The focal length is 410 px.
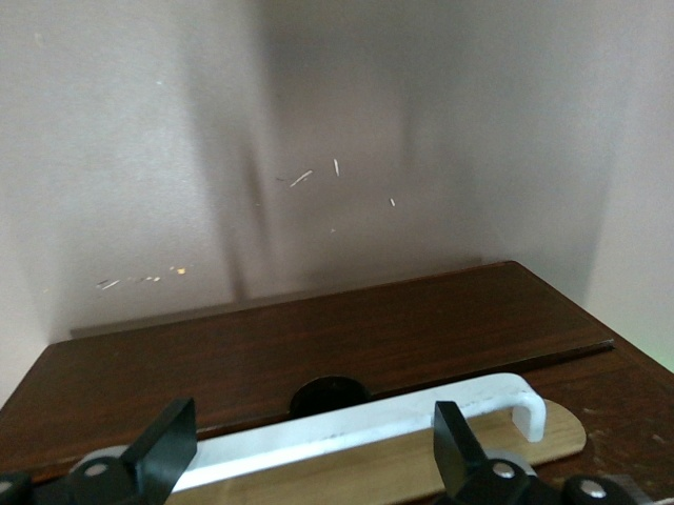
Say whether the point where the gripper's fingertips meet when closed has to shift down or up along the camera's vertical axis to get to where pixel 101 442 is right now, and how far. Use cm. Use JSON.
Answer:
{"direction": "down", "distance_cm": 2.3}

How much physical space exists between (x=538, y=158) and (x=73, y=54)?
301mm

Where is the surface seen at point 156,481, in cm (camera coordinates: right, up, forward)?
(-5.6, -6.8, 12.2)

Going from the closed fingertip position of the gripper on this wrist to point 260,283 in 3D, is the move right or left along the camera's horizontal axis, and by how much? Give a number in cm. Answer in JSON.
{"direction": "left", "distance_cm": 4.6}

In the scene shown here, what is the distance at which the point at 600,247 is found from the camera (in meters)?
0.343

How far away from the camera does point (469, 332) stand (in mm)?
243

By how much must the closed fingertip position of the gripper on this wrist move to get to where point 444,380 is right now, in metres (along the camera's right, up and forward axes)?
(0.064, -0.001, 0.045)

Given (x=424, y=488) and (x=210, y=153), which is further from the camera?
(x=210, y=153)

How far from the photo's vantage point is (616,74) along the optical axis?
0.930 ft

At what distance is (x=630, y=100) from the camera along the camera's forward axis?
0.294m

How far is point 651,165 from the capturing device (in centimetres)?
32.0

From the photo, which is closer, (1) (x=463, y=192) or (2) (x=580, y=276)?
(1) (x=463, y=192)

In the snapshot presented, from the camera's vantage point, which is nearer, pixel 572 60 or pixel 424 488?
pixel 424 488

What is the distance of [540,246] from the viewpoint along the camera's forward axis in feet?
1.082

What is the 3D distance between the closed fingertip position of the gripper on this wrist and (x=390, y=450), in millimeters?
37

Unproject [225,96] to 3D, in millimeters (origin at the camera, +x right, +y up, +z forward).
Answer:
(-67, 94, 238)

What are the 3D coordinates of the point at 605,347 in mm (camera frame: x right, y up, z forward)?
(146, -50, 224)

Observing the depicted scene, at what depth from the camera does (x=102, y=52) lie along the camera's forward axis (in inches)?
8.51

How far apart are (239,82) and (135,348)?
0.571 feet

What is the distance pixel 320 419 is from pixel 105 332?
0.655 feet

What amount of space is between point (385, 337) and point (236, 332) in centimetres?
9.6

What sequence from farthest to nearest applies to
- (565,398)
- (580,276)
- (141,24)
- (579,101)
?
1. (580,276)
2. (579,101)
3. (141,24)
4. (565,398)

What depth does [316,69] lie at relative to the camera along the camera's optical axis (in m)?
0.242

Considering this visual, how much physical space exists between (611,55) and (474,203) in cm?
13.3

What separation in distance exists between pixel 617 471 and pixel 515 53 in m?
0.241

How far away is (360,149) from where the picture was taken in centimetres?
26.8

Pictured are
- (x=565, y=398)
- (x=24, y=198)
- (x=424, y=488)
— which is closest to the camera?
(x=424, y=488)
